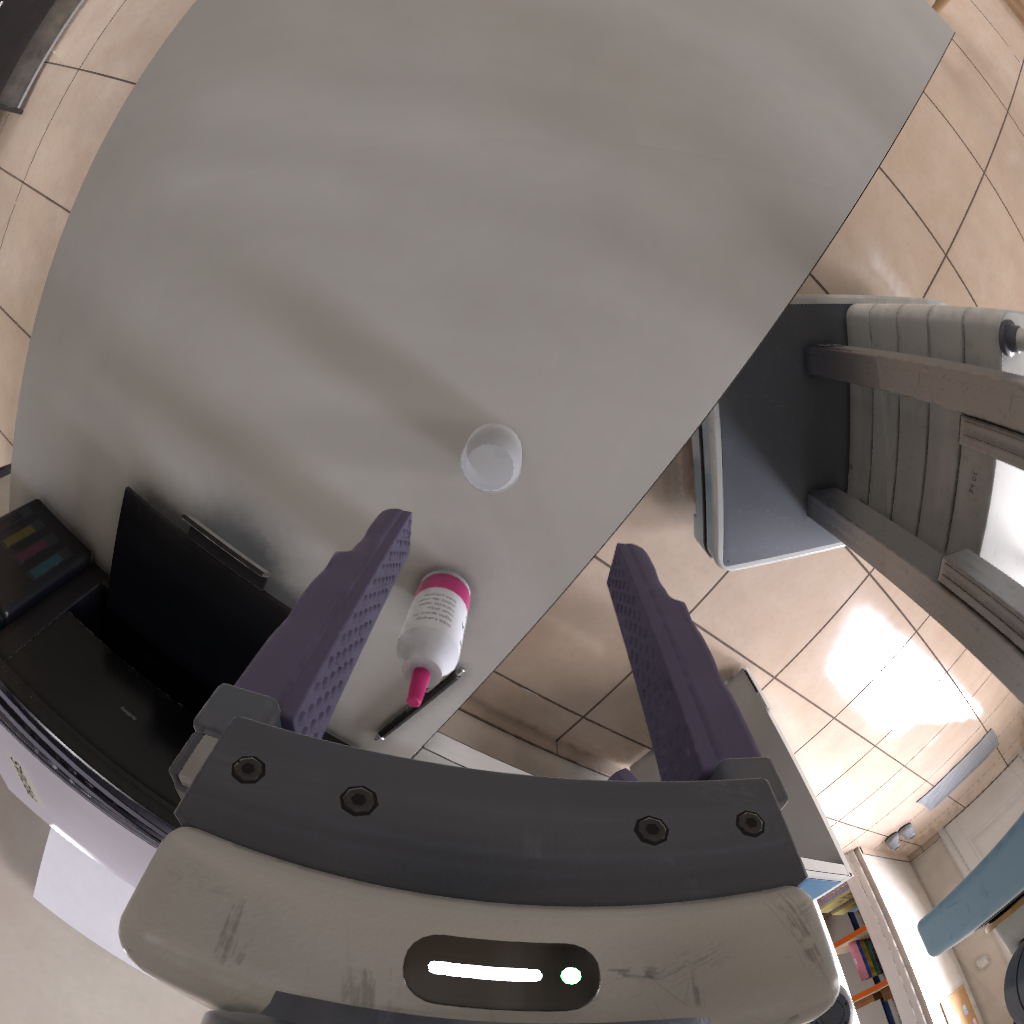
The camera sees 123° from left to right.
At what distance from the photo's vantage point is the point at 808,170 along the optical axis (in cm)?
23.2

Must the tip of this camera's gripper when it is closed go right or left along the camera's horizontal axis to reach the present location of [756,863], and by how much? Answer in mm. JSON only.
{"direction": "right", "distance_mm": 31}

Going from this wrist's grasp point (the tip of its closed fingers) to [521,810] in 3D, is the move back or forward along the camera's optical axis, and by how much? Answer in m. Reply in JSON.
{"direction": "back", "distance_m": 0.116}

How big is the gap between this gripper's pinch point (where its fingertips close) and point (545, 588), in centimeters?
19.0

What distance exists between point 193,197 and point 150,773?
0.441m

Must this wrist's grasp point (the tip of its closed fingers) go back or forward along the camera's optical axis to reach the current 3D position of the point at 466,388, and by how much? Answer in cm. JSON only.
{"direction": "forward", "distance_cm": 13.2}

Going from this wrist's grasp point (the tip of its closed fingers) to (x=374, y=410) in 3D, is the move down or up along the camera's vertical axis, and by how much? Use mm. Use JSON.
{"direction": "up", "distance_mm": 81}

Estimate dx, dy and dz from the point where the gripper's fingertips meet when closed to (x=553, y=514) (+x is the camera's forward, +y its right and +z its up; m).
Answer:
(0.162, 0.029, 0.011)

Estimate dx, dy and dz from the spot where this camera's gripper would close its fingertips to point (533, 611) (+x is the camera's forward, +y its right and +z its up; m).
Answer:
(0.190, 0.016, -0.063)

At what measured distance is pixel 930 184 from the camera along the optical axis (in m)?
0.747

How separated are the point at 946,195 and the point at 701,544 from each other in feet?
4.363

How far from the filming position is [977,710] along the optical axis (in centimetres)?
145.9

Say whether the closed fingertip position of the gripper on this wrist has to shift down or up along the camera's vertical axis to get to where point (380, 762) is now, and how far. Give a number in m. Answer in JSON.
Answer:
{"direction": "down", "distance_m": 0.020}

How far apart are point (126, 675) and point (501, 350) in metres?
0.412

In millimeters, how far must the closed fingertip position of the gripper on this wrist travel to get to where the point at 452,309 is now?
185

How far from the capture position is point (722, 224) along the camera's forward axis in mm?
254

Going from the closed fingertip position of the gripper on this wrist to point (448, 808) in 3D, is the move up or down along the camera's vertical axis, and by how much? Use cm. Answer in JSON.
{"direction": "down", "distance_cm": 2.3}

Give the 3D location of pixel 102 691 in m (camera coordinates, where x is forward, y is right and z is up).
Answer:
(0.276, -0.343, -0.150)

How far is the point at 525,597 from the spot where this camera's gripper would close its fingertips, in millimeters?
193

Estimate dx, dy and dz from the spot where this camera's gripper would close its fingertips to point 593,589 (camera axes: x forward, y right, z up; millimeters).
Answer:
(1035, 209, -186)
